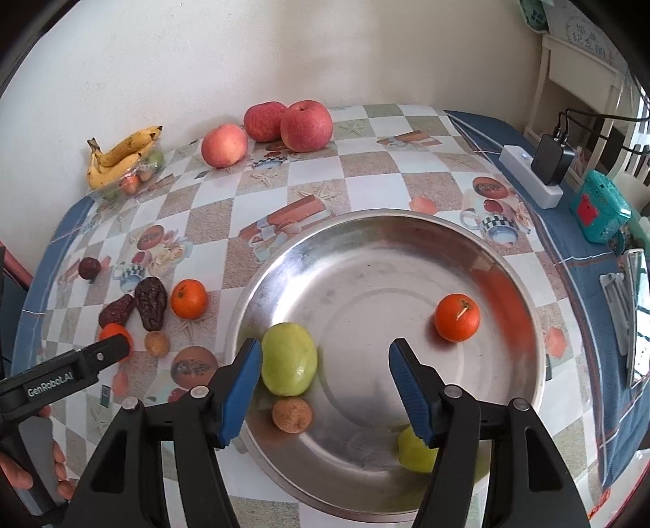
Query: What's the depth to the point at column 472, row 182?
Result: roughly 9.7 inches
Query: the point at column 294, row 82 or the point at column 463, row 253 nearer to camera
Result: the point at column 463, row 253
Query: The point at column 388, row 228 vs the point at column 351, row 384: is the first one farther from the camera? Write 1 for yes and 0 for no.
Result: 1
